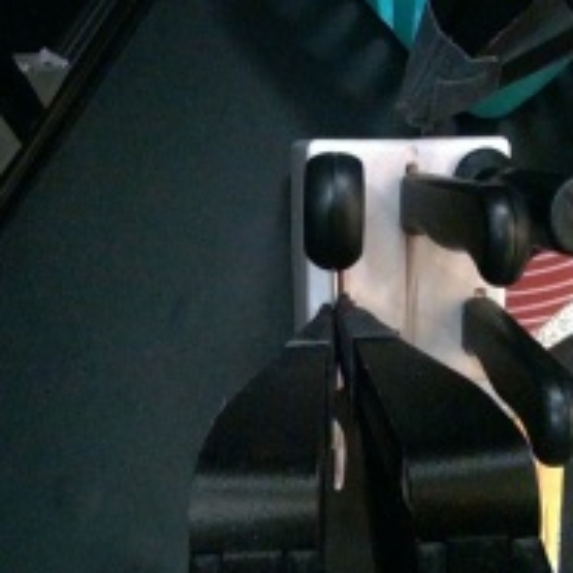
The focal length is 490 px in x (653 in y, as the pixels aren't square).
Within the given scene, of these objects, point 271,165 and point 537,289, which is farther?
point 271,165

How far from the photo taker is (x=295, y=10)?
32.5 centimetres

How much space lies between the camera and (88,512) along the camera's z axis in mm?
248

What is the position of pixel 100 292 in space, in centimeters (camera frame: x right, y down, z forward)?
(-10.3, 0.2, 27.6)

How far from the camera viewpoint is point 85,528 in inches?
9.72

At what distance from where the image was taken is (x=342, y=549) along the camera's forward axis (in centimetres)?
24.0

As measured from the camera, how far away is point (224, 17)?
1.060 feet

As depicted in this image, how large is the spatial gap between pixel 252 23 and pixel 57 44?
12.2 centimetres

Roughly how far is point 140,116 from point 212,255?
3.35 inches

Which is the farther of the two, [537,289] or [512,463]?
[537,289]

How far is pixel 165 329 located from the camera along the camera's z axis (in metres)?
0.271

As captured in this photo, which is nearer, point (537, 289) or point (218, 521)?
point (218, 521)

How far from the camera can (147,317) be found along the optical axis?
27.2cm

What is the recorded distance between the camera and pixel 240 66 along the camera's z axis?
313mm

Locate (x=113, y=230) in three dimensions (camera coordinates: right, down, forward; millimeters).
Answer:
(-100, -25, 285)

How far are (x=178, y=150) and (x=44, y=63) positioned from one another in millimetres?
85

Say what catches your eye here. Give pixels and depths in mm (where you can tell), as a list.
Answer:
- cleaver (326, 205)
- holder (382, 261): 156 mm
